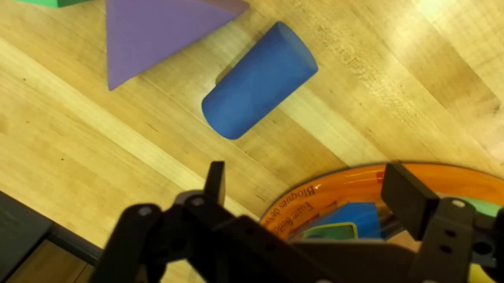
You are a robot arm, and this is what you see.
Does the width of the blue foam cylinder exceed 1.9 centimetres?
yes
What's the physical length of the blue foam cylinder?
8.1 centimetres
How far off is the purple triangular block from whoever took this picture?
16.9 centimetres
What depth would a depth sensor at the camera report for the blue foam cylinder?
17.6 centimetres
